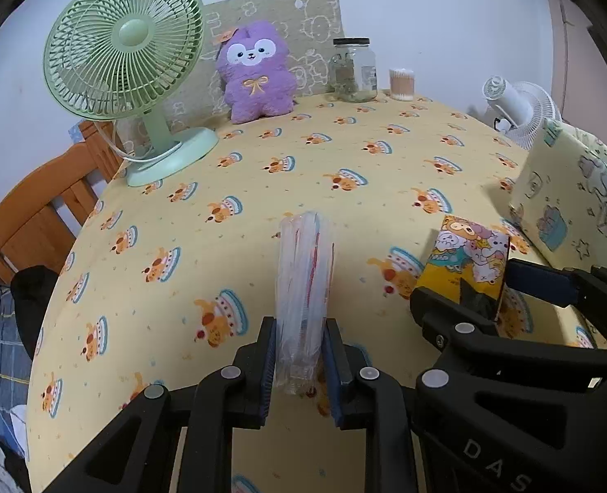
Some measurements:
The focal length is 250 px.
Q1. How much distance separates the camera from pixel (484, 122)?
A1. The camera is 66.5 cm from pixel (484, 122).

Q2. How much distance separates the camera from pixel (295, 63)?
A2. The camera is 46.2 cm from pixel (295, 63).

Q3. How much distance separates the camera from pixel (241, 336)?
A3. The camera is 13.7 cm from pixel (241, 336).

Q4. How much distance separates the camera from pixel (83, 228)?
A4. The camera is 27.1 cm from pixel (83, 228).

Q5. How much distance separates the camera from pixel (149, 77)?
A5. The camera is 21.2 cm from pixel (149, 77).

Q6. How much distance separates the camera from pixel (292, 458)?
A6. The camera is 8.7 cm from pixel (292, 458).

